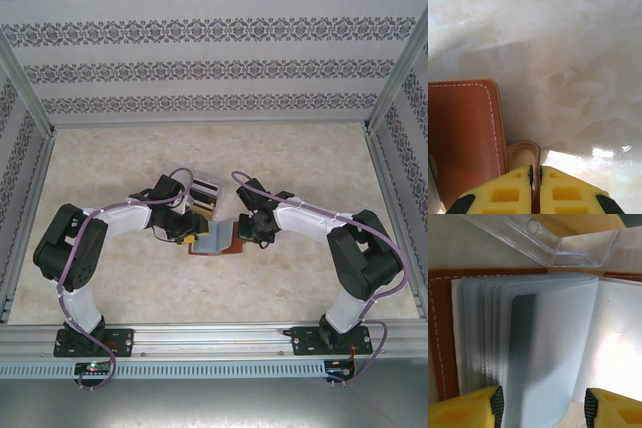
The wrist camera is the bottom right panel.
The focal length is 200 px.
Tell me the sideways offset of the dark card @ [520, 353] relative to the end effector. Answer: 1.0 centimeters to the left.
